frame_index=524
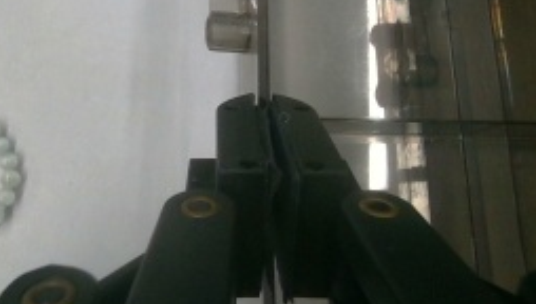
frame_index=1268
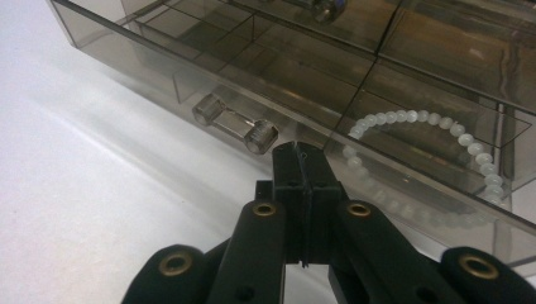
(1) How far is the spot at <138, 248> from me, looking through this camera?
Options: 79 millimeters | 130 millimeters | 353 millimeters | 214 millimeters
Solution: 130 millimeters
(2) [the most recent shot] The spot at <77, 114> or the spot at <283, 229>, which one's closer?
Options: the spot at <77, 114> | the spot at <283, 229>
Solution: the spot at <283, 229>
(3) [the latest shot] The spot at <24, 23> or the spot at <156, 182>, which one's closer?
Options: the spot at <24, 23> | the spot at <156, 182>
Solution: the spot at <156, 182>
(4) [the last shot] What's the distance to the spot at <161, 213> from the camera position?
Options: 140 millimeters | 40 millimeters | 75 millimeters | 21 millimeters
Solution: 140 millimeters
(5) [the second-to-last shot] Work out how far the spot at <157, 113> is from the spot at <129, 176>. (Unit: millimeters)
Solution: 23 millimeters
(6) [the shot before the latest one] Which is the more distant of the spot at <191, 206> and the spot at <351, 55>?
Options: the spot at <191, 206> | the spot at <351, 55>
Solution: the spot at <351, 55>
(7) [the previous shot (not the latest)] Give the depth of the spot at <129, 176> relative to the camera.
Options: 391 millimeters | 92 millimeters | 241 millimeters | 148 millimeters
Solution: 148 millimeters
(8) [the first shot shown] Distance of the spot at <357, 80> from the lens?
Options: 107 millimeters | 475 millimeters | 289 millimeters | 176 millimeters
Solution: 176 millimeters
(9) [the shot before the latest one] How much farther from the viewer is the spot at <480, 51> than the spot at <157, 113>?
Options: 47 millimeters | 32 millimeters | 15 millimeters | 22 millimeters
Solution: 32 millimeters
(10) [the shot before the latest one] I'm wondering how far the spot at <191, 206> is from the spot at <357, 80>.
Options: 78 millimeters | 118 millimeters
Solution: 118 millimeters
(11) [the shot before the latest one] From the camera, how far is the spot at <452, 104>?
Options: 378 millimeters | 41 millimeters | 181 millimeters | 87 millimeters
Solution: 181 millimeters
